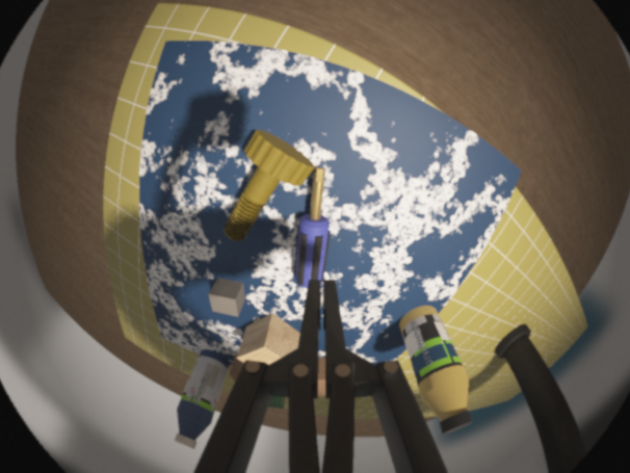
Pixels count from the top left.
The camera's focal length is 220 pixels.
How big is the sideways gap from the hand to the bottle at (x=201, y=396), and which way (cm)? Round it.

left by 17

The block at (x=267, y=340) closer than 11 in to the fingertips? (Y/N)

Y

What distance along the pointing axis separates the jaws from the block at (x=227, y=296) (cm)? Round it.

7

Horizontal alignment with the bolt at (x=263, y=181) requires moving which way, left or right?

left

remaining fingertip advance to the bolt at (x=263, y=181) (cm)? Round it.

6

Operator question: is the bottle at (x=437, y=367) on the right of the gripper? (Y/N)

Y

